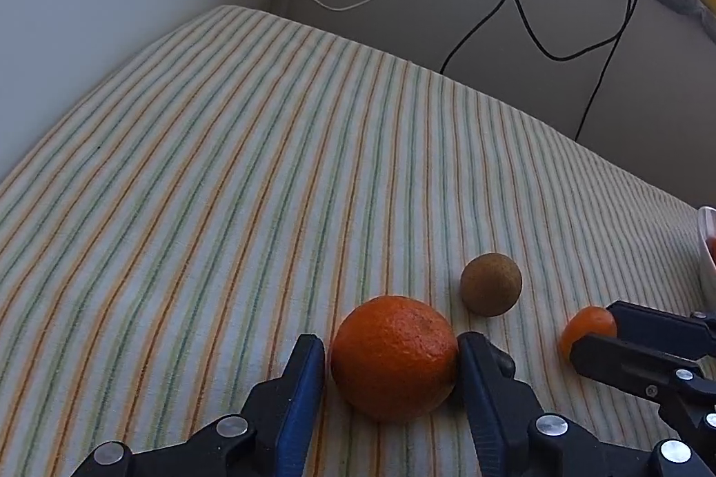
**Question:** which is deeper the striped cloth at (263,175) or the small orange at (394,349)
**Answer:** It would be the striped cloth.

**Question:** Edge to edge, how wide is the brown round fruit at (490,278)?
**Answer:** 2.5 centimeters wide.

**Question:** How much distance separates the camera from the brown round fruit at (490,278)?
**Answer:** The depth is 15.9 centimeters.

